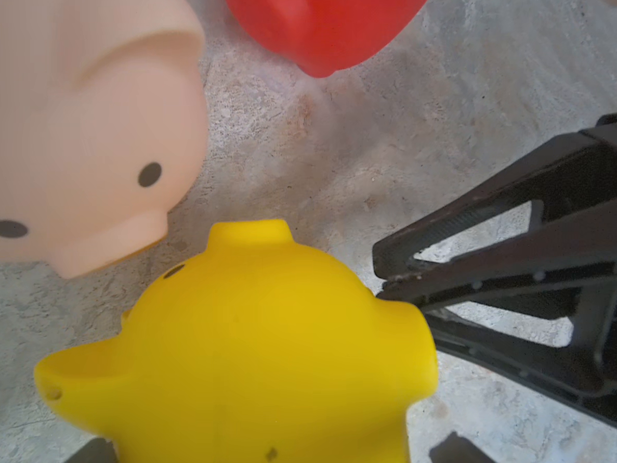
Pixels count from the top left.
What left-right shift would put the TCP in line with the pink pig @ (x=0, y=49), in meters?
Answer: 0.058 left
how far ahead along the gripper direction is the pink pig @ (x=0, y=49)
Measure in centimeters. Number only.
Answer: 1.9
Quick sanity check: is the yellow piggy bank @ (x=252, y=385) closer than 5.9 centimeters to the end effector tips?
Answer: yes
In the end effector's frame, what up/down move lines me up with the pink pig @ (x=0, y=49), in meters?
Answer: 0.090 up
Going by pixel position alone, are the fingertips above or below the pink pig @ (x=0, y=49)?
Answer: below
